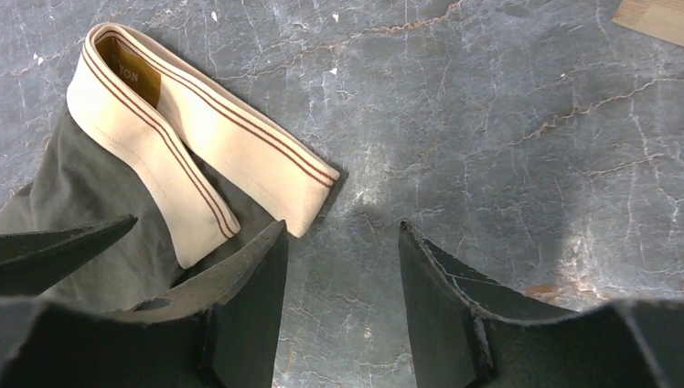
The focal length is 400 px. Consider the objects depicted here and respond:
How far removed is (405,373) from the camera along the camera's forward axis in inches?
6.67

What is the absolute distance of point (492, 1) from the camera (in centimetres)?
14.6

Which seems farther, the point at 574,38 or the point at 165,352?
the point at 574,38

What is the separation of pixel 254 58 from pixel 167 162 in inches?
2.82

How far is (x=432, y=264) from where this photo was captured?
99mm

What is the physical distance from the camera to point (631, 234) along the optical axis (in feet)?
0.431

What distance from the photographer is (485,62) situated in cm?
14.9

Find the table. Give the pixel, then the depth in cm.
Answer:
[510, 147], 14.6 cm

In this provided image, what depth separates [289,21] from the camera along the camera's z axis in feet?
0.610

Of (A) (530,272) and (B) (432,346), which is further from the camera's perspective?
(A) (530,272)

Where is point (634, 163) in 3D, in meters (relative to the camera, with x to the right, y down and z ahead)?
(0.098, -0.010, 0.130)

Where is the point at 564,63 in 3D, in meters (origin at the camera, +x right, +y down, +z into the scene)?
(0.079, -0.046, 0.137)

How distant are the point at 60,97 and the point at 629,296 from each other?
0.335 meters

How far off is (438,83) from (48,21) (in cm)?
27.7

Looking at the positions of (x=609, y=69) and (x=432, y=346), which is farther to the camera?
(x=609, y=69)

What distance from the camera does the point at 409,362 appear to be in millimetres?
168

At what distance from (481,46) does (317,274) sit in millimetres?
120

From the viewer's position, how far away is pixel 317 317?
0.614 ft
